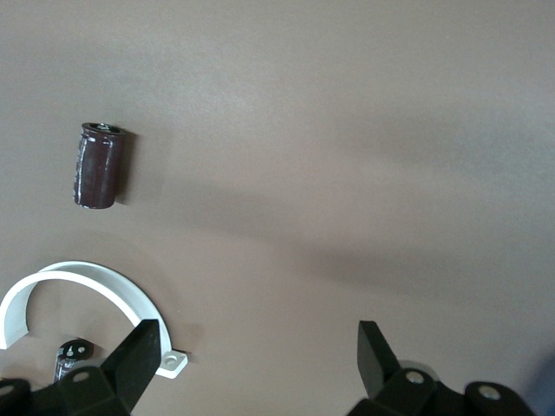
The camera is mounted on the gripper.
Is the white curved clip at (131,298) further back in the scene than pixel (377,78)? Yes
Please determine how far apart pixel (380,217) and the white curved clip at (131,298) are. Approx. 22.0 cm
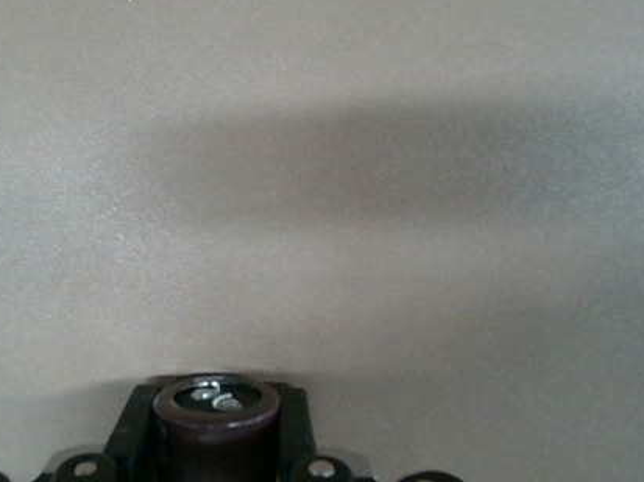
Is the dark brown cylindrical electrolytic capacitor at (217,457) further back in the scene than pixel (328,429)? No
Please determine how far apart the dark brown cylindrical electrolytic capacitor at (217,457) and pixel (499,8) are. Approx. 12.8 cm
